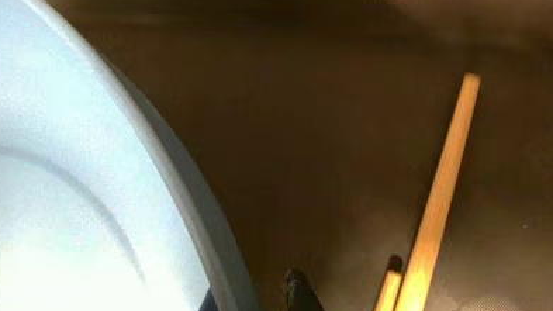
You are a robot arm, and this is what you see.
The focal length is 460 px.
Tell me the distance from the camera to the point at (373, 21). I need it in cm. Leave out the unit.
13.7
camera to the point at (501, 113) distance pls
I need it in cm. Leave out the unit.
12.4
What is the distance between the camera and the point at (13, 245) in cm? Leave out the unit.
13.7
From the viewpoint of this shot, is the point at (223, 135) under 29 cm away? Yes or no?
Yes
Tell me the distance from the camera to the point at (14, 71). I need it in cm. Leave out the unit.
12.3
